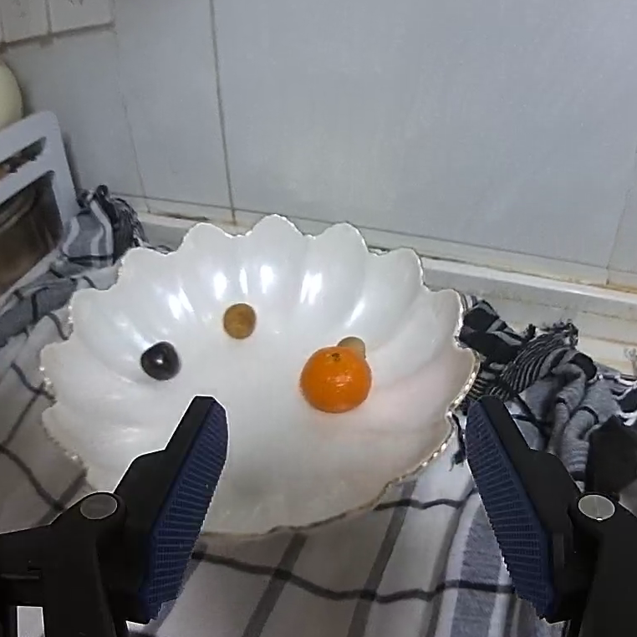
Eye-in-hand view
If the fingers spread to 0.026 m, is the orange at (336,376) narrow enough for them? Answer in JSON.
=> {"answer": false}
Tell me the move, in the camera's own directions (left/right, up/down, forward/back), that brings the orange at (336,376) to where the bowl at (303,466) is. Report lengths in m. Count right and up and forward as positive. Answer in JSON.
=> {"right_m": -0.020, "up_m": -0.055, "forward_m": -0.023}
